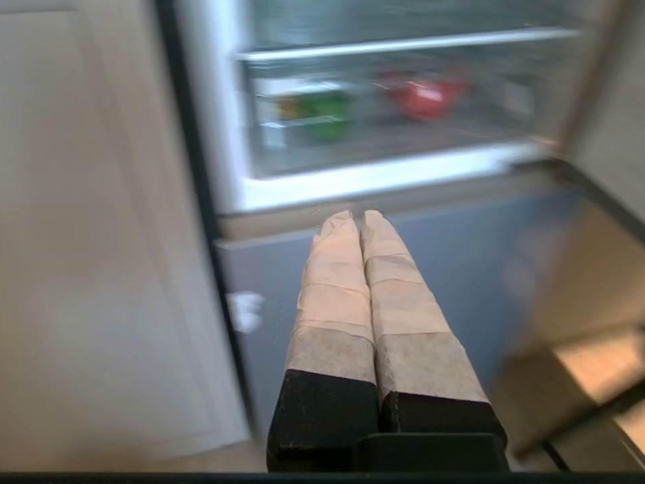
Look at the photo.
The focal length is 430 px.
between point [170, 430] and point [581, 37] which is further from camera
point [170, 430]

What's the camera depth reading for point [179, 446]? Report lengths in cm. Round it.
110 cm

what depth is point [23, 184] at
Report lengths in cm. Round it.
55 cm

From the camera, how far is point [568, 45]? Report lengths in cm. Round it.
63 cm

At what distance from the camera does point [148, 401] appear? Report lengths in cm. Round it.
94 cm

